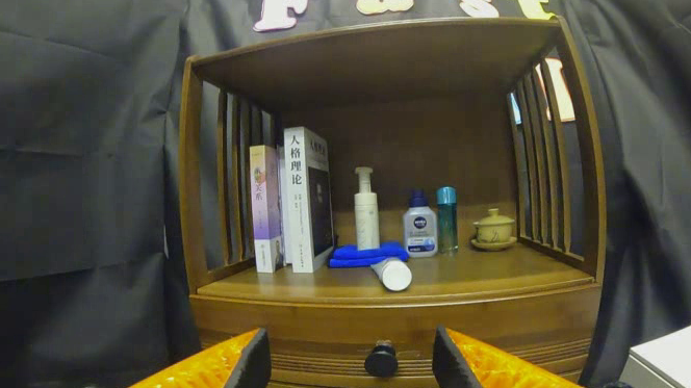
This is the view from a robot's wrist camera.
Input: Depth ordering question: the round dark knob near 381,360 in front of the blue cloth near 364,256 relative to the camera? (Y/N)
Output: Y
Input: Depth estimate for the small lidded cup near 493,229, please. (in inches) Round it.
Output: 23 in
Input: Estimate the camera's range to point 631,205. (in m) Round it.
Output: 0.88 m
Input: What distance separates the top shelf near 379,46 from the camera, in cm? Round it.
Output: 46 cm
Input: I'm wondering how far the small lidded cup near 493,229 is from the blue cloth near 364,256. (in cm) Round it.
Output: 25 cm
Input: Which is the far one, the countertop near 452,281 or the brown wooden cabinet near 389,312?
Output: the countertop
